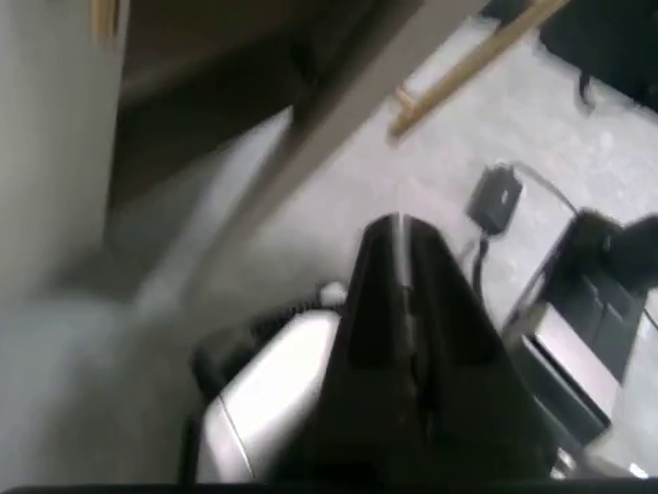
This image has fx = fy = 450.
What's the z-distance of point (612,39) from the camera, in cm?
23.2cm

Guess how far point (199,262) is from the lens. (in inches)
29.3in

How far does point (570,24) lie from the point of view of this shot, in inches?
9.5in

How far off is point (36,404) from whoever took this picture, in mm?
605mm

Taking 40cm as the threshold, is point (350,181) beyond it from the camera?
Yep

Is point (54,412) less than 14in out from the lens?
Nope

